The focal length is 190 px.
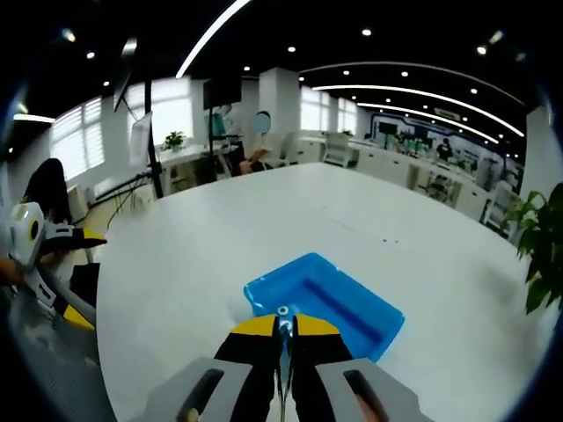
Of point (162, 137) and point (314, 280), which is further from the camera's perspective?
point (162, 137)

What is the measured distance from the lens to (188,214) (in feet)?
1.621

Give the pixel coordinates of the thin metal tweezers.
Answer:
[283,345]

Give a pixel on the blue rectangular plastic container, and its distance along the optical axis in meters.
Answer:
(321, 299), 0.259 meters

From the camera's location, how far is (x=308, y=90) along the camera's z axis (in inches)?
173.96

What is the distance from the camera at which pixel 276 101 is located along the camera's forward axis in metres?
3.385

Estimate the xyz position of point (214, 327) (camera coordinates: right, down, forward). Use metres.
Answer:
(-0.094, 0.137, 0.213)

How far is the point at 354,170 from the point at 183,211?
264.4 cm

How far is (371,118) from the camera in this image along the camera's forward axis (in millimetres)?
5178

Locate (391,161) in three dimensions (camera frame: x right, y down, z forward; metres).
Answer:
(1.429, -0.871, 2.082)

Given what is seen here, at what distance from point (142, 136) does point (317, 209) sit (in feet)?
2.482

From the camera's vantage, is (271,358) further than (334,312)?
No

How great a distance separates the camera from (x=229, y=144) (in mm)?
2183

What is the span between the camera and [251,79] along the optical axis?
3590mm

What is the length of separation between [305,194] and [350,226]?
0.747 ft

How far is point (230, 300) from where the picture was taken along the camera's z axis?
25.7cm

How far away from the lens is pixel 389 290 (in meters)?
0.269

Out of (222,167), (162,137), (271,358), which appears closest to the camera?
(271,358)

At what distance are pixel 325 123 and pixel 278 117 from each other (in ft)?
7.415
